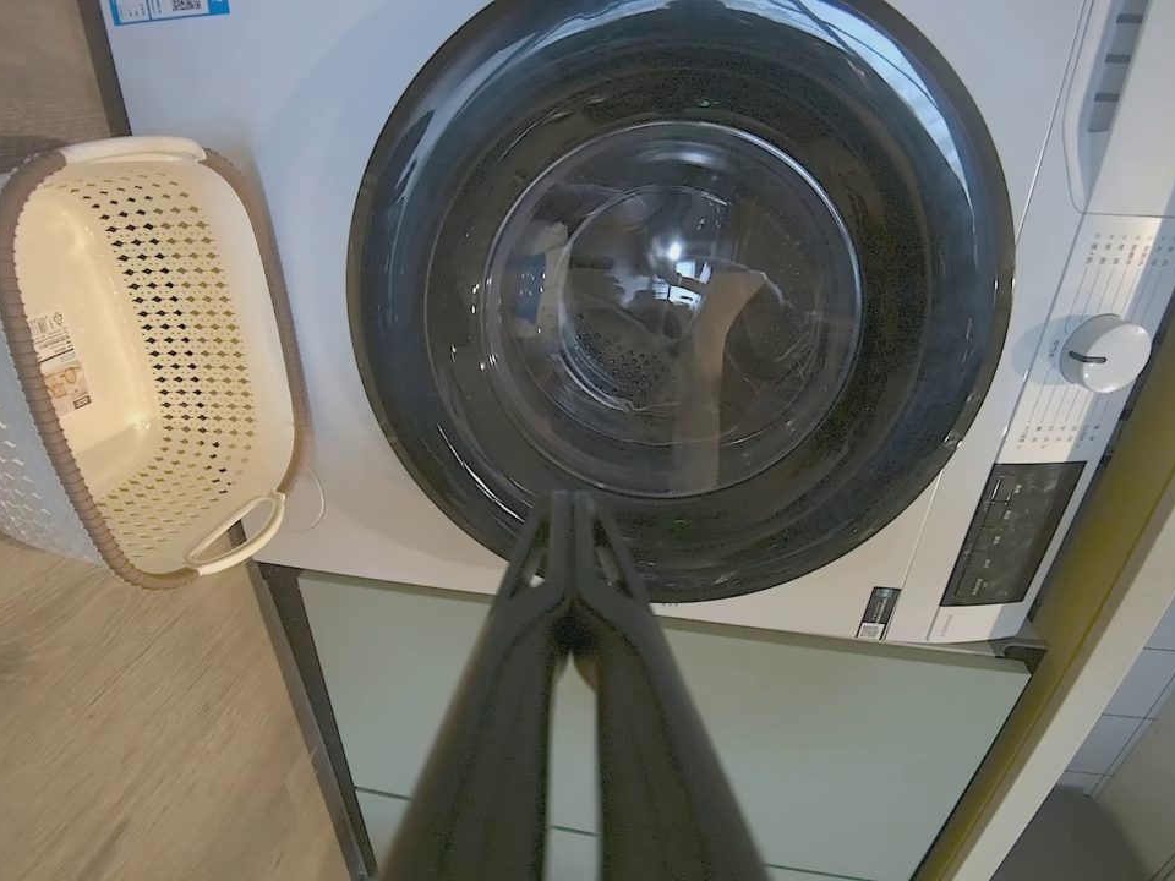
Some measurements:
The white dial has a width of 56mm.
